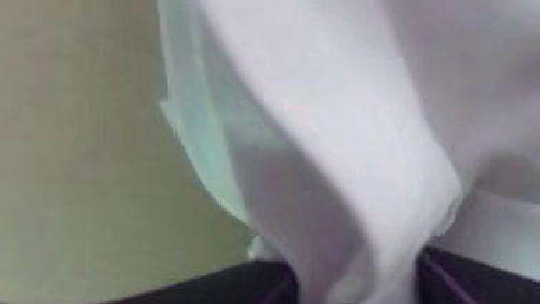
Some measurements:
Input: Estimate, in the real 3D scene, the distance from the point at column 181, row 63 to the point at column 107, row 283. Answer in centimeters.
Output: The point at column 181, row 63 and the point at column 107, row 283 are 5.2 cm apart.
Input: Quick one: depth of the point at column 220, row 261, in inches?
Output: In camera coordinates, the point at column 220, row 261 has a depth of 4.0 in.
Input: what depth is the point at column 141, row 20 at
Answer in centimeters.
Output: The camera is separated from the point at column 141, row 20 by 8.8 cm.
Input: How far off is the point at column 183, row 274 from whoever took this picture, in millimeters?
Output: In camera coordinates, the point at column 183, row 274 has a depth of 102 mm.
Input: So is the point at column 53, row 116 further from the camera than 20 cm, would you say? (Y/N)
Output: N.
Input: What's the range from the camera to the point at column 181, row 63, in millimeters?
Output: The point at column 181, row 63 lies at roughly 90 mm from the camera.
